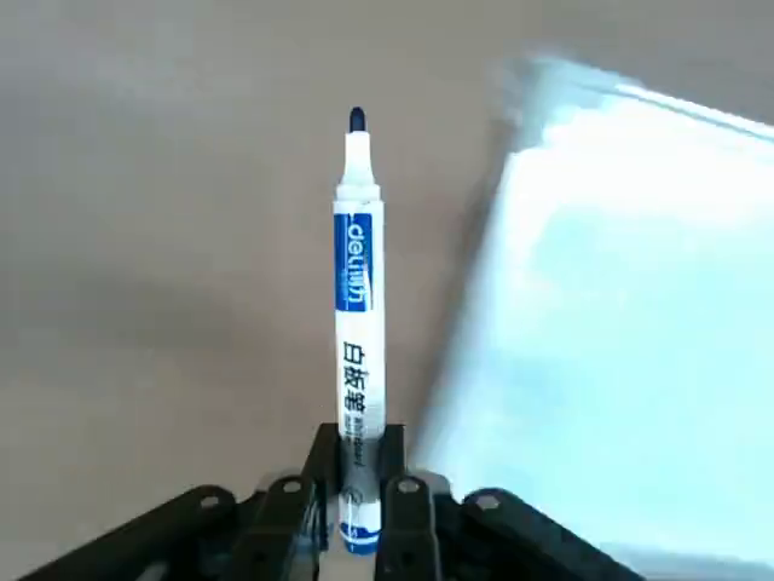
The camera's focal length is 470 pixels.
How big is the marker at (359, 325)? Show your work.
Physical span: about 13.1 cm
Edge pixels: (357, 108), (363, 553)
Apparent span = sqrt((363 - 357)^2 + (553 - 108)^2) = 445 px
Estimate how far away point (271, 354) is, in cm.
26.9
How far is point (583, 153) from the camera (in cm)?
24.5
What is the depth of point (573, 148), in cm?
24.4
